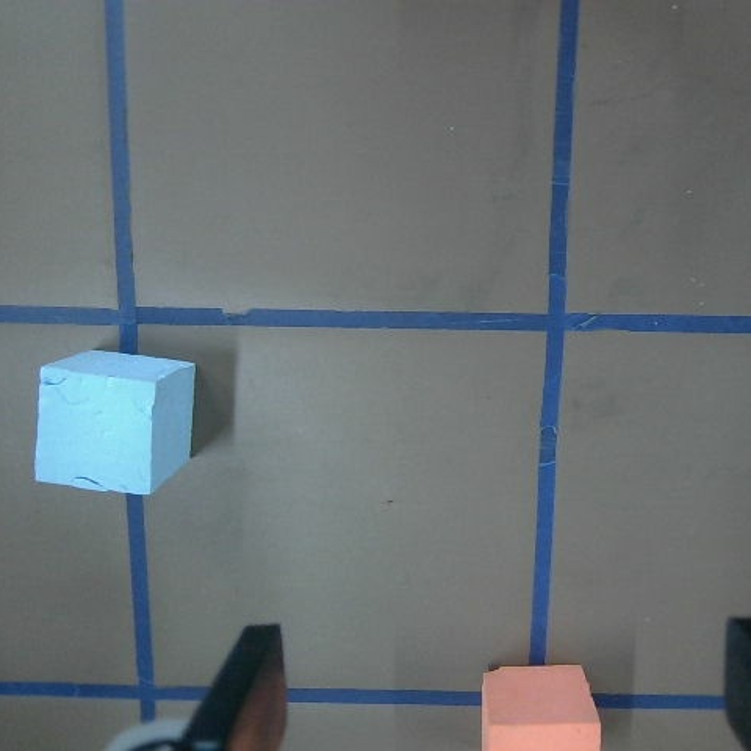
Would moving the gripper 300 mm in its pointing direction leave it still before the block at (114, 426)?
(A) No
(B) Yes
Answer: (A)
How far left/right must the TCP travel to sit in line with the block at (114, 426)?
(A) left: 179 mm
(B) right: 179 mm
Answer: (A)
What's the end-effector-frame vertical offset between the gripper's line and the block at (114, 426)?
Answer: up: 9 mm
